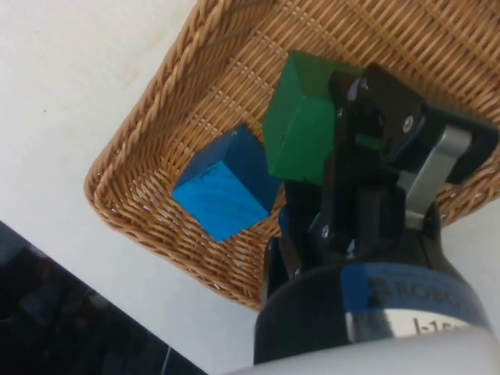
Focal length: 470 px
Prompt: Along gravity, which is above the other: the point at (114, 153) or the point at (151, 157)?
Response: The point at (114, 153).

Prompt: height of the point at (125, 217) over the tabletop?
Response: 59 millimetres.

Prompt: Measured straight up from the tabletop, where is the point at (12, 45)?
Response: 0 millimetres.

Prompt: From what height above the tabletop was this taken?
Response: 296 millimetres.

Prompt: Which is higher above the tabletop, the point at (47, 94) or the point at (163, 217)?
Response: The point at (163, 217).

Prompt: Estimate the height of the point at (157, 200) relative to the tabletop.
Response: 35 millimetres.

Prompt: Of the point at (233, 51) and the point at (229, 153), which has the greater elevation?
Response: The point at (229, 153).

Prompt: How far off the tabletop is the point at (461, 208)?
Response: 60 millimetres.

